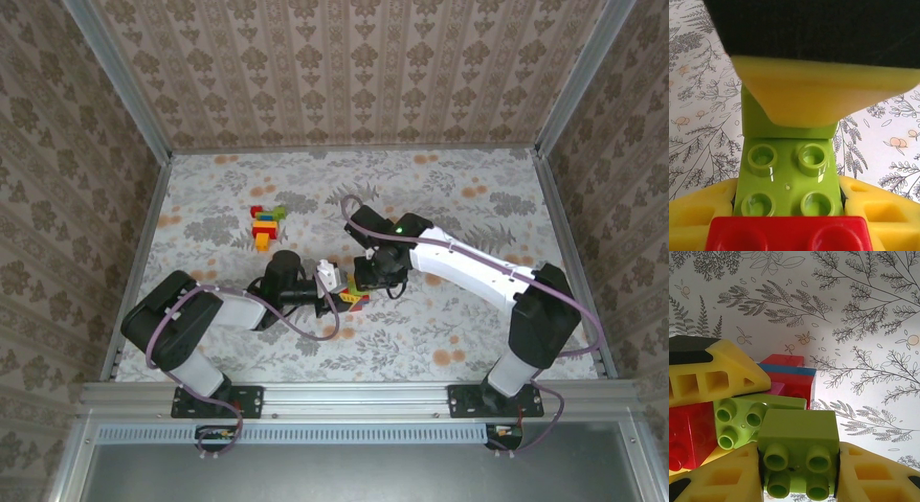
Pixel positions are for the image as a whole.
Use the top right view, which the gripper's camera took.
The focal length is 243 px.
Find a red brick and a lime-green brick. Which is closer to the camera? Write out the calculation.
Red brick: at (790, 235), depth ≈ 4.9 cm
Lime-green brick: at (790, 183), depth ≈ 7.4 cm
Depths: 4.9 < 7.4
Closer: red brick
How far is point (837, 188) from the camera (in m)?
0.073
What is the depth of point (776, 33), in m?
0.037
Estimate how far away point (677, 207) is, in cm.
6.8
